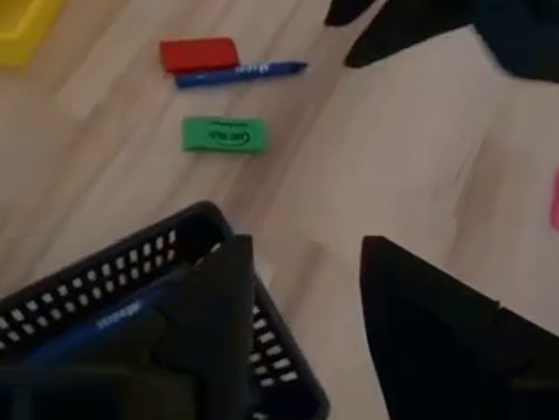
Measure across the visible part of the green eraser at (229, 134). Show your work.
True span ~ 5.1 cm
Opposite edges: (182, 133), (266, 136)
Span in the image = sqrt((266 - 182)**2 + (136 - 133)**2) = 84 px
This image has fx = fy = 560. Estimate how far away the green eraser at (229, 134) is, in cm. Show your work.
Distance = focal length * true span / span in the image = 560 * 5.1 / 84 = 34.0 cm
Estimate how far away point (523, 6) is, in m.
0.191
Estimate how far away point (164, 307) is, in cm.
7.4
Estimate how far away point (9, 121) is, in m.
0.309
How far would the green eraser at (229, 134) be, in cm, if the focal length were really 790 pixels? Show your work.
Distance = focal length * true span / span in the image = 790 * 5.1 / 84 = 48.0 cm
